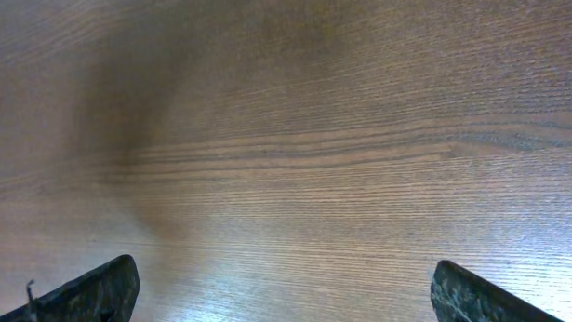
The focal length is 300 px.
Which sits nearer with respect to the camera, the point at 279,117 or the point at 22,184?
the point at 279,117

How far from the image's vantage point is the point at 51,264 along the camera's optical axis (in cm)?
41.3

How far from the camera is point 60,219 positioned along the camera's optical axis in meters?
0.394

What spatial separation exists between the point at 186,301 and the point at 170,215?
94 mm

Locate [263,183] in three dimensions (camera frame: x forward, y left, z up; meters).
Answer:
(0.266, 0.020, -0.020)

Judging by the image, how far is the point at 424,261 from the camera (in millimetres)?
218

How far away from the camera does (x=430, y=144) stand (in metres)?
0.210

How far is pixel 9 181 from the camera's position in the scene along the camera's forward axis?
435 millimetres

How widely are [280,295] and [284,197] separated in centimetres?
9.0

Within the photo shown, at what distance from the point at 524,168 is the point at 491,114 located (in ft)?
0.130

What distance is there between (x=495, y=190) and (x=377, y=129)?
0.087 metres

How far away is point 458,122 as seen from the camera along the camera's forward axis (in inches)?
7.93

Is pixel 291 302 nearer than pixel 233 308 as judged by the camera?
Yes

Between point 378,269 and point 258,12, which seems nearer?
point 378,269

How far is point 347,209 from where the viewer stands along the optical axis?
0.781 feet

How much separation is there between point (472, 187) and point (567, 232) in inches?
2.25

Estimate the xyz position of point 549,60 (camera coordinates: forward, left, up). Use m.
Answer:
(0.180, -0.158, 0.061)

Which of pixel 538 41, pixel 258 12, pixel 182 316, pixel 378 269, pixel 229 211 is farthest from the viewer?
pixel 182 316

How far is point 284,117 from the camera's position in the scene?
0.253 meters

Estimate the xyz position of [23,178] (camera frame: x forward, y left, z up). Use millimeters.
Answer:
(420, 367, -24)

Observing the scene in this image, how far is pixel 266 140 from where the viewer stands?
261 mm

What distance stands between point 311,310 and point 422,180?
146mm

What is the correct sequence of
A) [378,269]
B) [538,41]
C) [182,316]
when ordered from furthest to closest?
[182,316] > [378,269] > [538,41]
